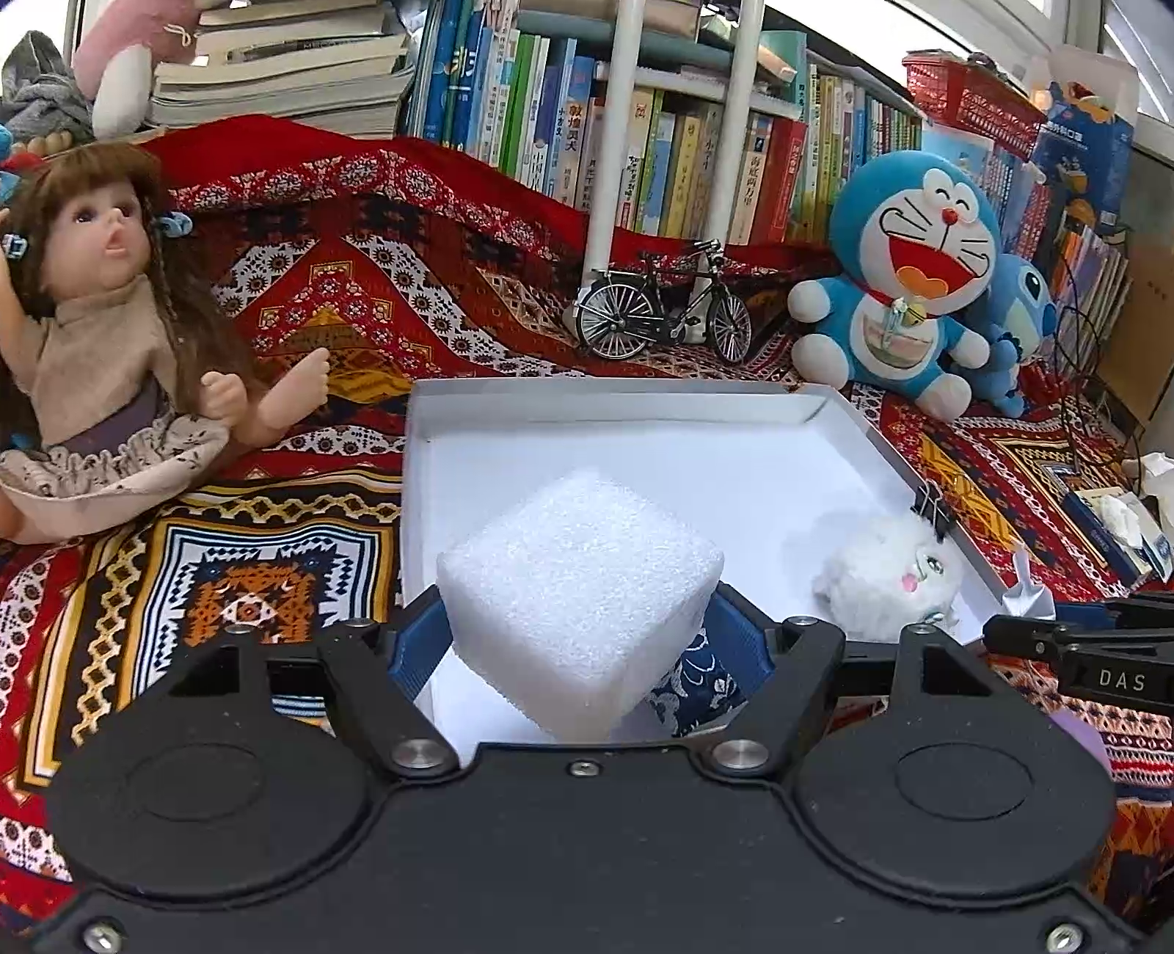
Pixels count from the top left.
A grasp on the white foam cube requires a jaw opening of about 2.3 in.
In camera coordinates, the shallow white box at column 772, row 475 has a depth of 13.1 in.
